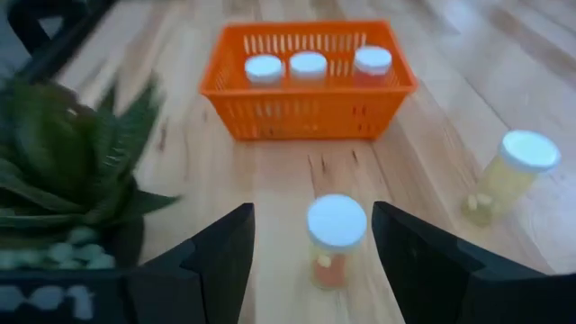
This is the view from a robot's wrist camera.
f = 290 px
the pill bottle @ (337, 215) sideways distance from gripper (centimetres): right by 1.1
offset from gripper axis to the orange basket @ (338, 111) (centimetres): right by 2.5 and up by 1.9
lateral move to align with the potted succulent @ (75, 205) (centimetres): left by 9.8
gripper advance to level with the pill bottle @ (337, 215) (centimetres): 1.8
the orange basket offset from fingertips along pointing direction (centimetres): 12.0
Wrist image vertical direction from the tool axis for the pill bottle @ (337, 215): down
